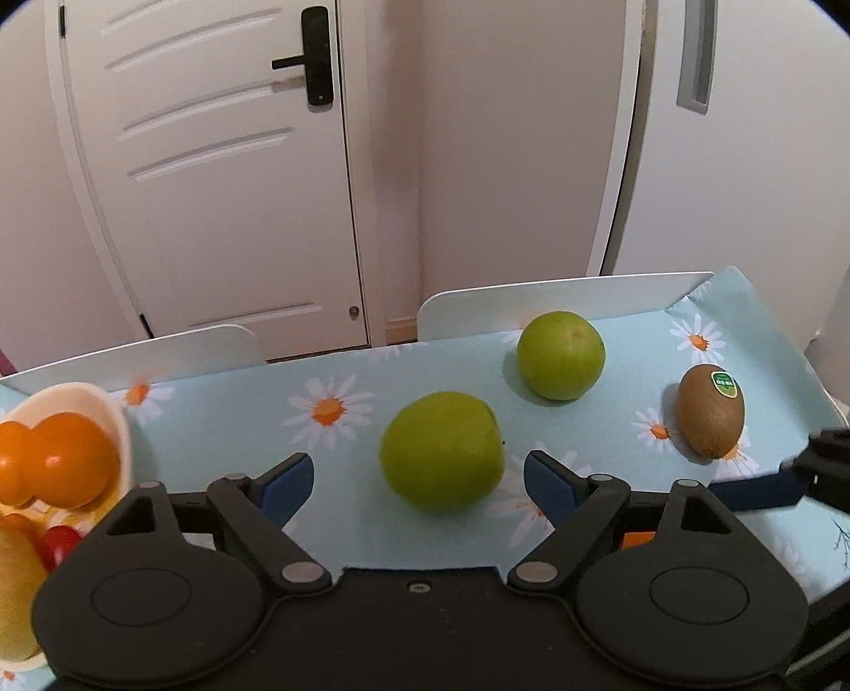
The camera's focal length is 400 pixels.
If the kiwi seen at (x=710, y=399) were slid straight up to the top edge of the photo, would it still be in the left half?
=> no
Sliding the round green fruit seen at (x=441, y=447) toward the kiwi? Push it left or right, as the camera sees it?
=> right
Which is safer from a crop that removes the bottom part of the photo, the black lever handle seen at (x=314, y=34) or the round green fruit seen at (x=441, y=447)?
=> the black lever handle
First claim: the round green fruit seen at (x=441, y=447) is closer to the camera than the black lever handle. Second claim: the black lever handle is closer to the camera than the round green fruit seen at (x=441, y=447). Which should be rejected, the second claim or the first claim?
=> the second claim
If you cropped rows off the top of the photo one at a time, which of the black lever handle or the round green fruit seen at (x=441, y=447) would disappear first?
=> the black lever handle
